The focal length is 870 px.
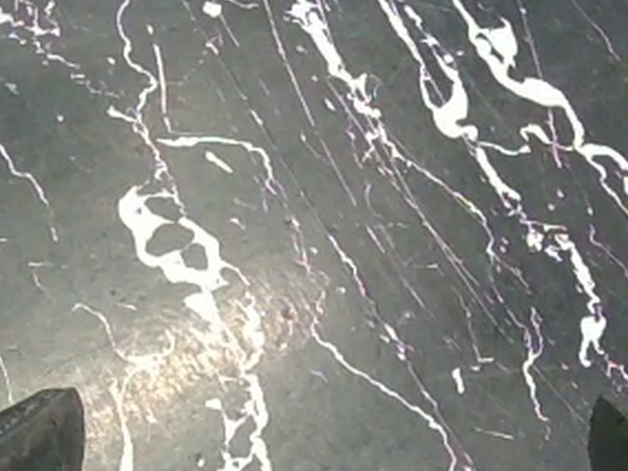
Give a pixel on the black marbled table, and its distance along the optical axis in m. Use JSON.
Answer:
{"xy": [98, 105], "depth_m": 0.306}

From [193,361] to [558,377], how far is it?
135 mm

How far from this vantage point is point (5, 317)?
0.27 metres

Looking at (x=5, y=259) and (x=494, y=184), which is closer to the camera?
(x=5, y=259)

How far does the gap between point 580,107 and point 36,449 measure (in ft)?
0.99

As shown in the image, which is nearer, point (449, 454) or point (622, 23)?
point (449, 454)

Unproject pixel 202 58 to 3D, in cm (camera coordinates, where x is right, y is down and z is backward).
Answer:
(-4.1, -6.4, -32.6)

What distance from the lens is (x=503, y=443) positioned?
0.30m

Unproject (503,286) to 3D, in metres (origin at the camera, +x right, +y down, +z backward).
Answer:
(0.071, 0.019, -0.324)

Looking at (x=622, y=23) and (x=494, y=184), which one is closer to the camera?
(x=494, y=184)

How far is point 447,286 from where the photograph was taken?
31.7 centimetres

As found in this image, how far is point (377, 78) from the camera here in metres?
0.35

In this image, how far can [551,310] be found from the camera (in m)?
0.33

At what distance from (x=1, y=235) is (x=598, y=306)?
219 millimetres

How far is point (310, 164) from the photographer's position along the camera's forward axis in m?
0.32

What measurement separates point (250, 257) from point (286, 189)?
1.22 inches

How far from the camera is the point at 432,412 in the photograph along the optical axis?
295mm

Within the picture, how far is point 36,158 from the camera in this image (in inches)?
11.49
